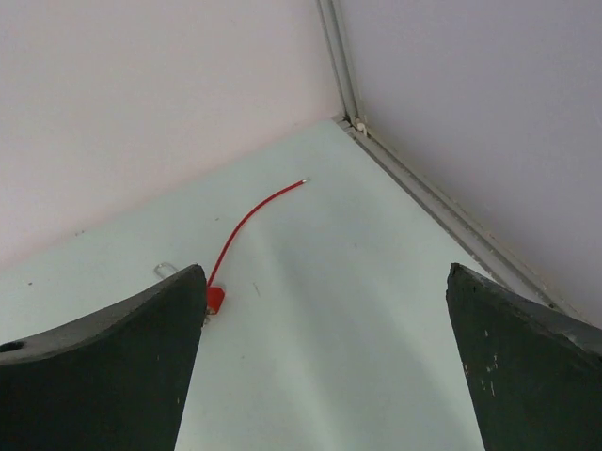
Operator: Seen from the camera, which is farther off, the surface at (x=72, y=123) or the surface at (x=103, y=416)? Answer in a sentence.
Robot: It would be the surface at (x=72, y=123).
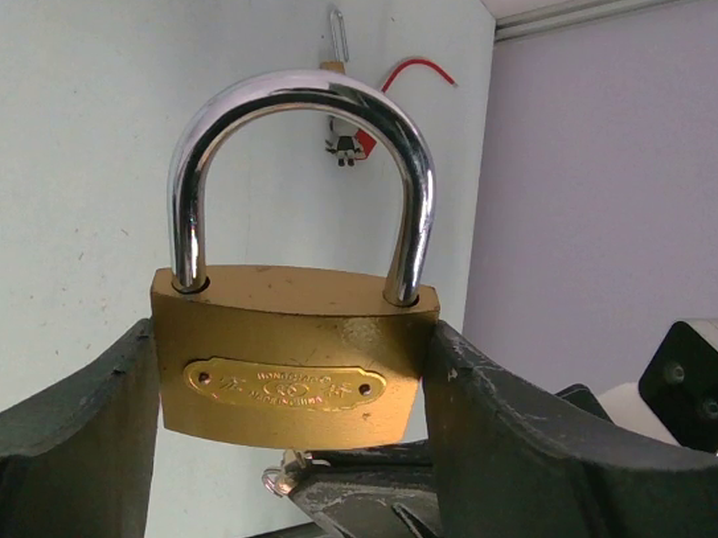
Operator: Seen from the camera, which is farther off, the surface at (x=304, y=284) or the surface at (x=570, y=373)? Answer in a sentence.
Robot: It would be the surface at (x=570, y=373).
